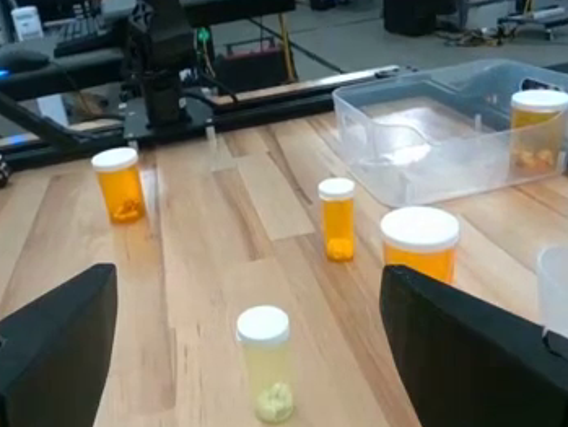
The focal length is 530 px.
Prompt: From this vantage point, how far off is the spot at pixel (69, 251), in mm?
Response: 485 millimetres

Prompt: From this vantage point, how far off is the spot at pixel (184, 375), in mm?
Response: 334 millimetres

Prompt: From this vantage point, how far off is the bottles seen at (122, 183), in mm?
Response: 512 millimetres

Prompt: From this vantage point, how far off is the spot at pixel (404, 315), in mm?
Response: 102 millimetres

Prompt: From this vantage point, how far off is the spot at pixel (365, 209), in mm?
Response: 503 millimetres

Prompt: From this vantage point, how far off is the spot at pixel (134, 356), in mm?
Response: 353 millimetres

